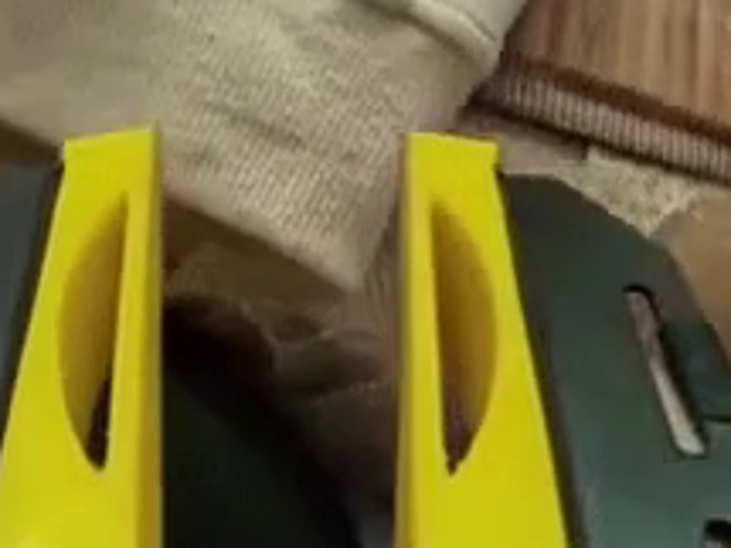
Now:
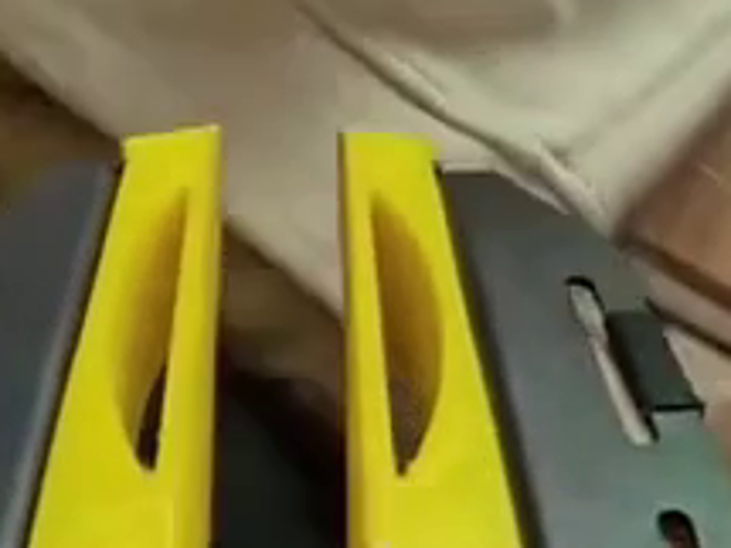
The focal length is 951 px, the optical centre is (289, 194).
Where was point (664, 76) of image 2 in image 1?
out of view
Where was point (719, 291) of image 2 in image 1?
[628, 98]
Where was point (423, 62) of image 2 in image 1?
out of view
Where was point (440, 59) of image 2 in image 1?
out of view
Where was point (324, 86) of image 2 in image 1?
out of view
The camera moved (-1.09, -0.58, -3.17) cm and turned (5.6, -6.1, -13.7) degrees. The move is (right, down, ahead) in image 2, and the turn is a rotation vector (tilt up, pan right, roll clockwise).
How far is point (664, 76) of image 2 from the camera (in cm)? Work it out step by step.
In image 1: out of view, so can't triangulate
Depth by eye ≈ 28.1 cm
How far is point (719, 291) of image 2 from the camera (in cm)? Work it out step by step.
In image 1: (628, 98)
Lens distortion: too large to triangulate
Depth by eye ≈ 27.3 cm
